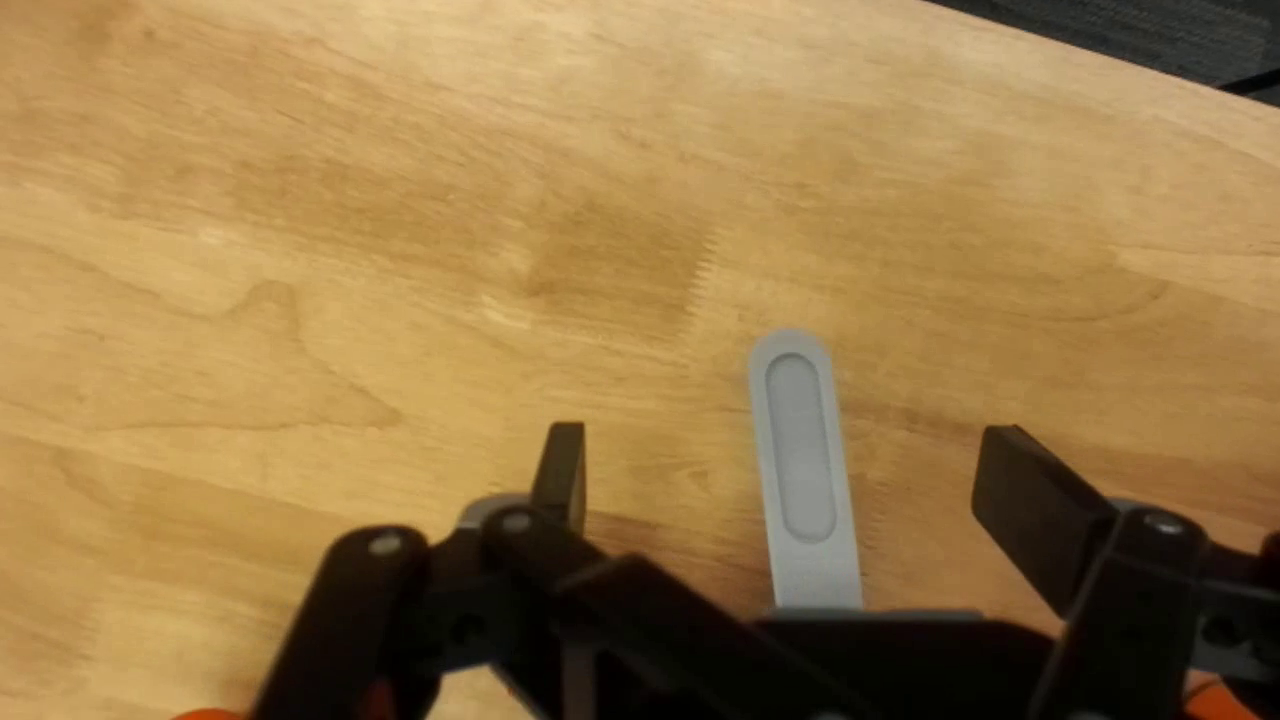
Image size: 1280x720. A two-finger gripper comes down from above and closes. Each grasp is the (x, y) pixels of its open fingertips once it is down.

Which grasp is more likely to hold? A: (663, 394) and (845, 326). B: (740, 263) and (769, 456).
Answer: A

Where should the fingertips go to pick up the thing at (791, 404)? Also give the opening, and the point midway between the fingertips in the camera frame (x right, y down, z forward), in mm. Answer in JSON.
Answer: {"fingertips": [[693, 456], [853, 438]], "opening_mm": 41, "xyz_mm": [33, 21, 184]}

